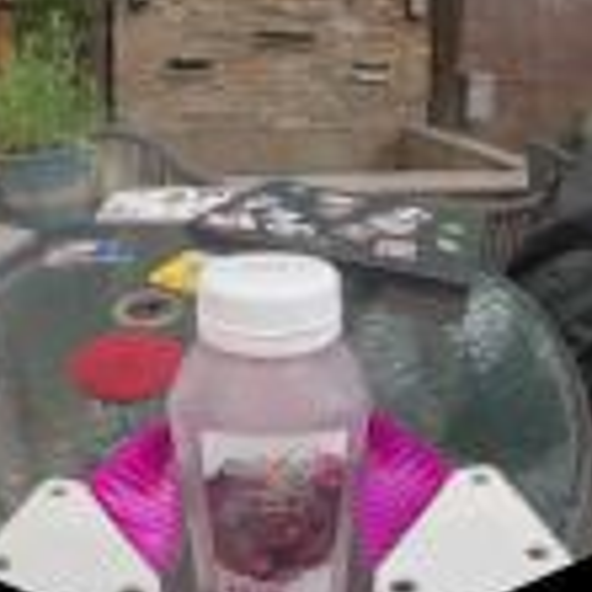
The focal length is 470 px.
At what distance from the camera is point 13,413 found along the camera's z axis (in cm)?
28.3

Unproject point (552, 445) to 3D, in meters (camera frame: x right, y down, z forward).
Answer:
(0.180, 0.111, 0.280)

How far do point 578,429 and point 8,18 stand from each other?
280.5 centimetres

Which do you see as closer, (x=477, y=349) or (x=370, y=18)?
(x=477, y=349)

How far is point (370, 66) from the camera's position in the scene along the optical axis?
3.505 m

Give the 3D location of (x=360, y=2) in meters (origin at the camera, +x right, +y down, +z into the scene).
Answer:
(0.560, -2.358, 3.232)

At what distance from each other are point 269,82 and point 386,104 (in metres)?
1.067

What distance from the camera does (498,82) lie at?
3.931 m

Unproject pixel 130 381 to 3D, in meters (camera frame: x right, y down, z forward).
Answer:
(-0.123, 0.067, 0.333)

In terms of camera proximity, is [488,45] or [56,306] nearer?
[56,306]

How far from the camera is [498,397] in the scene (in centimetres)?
33.1

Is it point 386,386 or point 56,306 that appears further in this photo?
point 56,306

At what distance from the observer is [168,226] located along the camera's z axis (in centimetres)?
63.8

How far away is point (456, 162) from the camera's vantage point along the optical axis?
2.948m

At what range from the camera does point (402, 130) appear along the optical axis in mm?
3788

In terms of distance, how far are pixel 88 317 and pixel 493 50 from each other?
4.597 metres

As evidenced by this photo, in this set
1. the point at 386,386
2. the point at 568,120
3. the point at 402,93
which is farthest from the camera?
the point at 568,120

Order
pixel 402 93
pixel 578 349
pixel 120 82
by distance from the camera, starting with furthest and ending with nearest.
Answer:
pixel 402 93
pixel 120 82
pixel 578 349

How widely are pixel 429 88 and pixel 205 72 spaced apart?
79.07 inches

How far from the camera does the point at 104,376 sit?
1.096 ft

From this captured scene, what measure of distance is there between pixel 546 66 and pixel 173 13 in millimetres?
3842

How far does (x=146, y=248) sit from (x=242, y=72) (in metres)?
3.094

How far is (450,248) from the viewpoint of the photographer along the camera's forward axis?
21.48 inches
